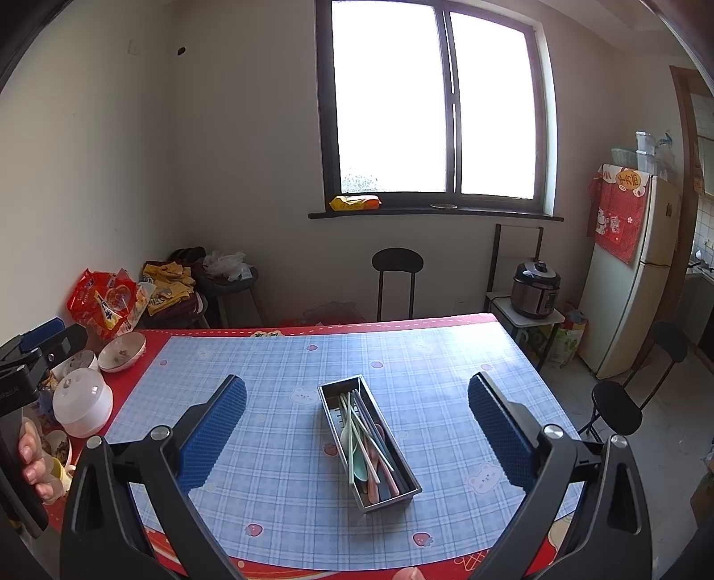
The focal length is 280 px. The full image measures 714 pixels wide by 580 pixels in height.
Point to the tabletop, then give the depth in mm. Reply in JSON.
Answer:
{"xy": [285, 357], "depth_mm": 684}

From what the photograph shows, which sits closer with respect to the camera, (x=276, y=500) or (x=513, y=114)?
(x=276, y=500)

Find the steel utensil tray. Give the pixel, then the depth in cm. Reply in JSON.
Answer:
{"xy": [404, 495], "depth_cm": 31.9}

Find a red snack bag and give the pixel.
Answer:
[104,304]

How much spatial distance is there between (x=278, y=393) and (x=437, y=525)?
427 millimetres

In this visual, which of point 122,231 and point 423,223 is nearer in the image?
point 122,231

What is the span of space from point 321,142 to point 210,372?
1.17 metres

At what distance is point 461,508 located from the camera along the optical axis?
31.2cm

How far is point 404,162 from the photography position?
1.37m

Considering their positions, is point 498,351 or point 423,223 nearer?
point 498,351

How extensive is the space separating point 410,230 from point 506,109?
1042 millimetres

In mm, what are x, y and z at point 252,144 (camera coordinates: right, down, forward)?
(-519, -775, 1171)

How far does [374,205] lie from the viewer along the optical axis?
4.360 ft

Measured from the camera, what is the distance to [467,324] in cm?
77.0

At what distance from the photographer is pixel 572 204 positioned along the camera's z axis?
4.327 ft

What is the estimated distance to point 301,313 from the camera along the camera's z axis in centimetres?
158.1

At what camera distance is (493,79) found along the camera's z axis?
3.625ft

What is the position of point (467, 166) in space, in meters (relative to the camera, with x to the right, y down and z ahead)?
(0.660, -0.765, 1.380)

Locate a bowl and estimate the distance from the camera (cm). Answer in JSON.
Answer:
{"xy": [122, 352], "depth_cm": 64.6}

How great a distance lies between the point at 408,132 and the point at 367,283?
2.889 ft

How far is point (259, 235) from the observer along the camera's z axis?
1380mm

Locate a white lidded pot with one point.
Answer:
[82,403]
